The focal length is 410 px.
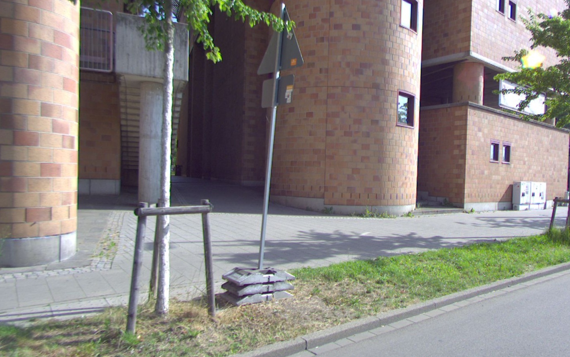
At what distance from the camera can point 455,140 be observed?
17166mm

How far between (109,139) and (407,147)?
1012 cm

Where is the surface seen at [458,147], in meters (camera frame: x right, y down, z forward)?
(7.42, -1.26, 17.03)

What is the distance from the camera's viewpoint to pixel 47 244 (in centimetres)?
597

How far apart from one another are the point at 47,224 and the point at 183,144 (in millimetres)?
41954

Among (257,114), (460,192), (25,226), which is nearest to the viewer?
(25,226)

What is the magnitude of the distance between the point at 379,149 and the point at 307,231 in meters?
5.50

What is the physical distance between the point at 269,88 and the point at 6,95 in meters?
3.54

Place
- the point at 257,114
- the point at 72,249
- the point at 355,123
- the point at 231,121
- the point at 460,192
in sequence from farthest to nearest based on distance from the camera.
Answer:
the point at 231,121
the point at 257,114
the point at 460,192
the point at 355,123
the point at 72,249

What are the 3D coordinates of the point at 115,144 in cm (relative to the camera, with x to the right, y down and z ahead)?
(-558, -109, 1411)

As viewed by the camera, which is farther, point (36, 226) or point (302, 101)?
point (302, 101)

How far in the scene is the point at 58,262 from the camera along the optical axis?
19.7ft

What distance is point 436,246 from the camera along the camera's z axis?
27.1 ft

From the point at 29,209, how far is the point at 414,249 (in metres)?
6.39

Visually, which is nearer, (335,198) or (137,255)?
(137,255)

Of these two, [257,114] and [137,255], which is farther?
[257,114]

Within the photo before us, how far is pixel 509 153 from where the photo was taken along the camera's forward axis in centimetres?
1915

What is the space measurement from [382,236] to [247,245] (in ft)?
11.2

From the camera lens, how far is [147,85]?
1176 cm

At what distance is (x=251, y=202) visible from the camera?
14.4 metres

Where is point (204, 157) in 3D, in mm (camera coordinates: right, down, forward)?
(-6033, -1517, 31683)

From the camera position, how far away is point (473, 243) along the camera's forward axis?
837 cm

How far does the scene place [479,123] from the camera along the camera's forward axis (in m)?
17.2
